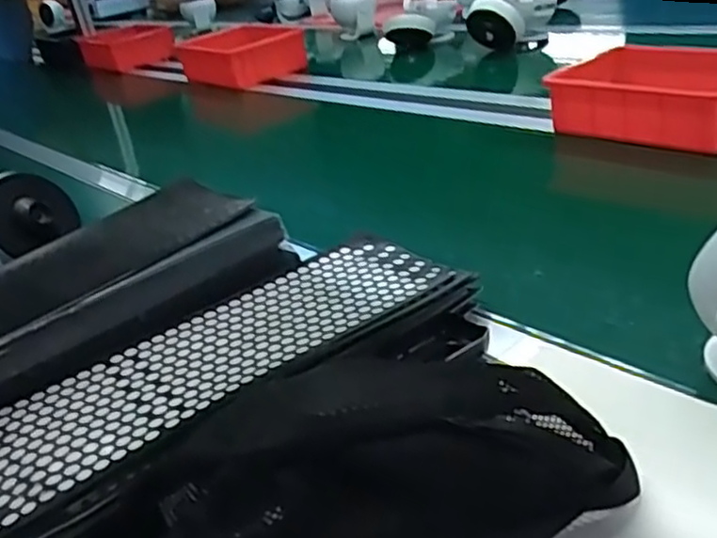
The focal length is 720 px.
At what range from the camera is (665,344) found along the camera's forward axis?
1.766 ft

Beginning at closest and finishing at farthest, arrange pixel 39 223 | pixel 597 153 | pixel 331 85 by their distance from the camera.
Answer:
pixel 39 223
pixel 597 153
pixel 331 85

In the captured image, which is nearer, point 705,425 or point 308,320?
point 705,425

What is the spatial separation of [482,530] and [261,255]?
33.9 centimetres

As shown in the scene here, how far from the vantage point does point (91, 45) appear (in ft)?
6.372

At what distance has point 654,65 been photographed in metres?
0.996

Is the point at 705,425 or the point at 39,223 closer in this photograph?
the point at 705,425

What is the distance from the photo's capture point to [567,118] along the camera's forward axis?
919mm

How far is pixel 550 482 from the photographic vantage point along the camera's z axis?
0.377m

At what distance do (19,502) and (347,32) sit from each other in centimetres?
151.6

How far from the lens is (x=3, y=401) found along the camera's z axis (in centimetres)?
50.7

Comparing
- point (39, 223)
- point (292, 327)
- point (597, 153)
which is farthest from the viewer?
point (597, 153)

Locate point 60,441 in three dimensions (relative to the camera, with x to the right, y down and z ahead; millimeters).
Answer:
(-196, 113, 471)

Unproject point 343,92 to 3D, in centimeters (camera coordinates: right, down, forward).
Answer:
(-3.1, -37.1, 151.0)

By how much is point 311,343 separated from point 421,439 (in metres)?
0.170

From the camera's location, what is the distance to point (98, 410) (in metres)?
0.496

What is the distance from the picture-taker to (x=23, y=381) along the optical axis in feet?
1.692

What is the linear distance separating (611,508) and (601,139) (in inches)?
24.62

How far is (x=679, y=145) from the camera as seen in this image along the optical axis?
827 mm

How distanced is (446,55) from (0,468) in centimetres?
133.1

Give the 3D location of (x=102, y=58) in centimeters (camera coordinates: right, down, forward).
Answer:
(-68.8, -56.4, 192.6)

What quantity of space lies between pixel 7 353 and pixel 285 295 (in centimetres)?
21.0

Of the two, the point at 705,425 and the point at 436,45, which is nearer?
the point at 705,425
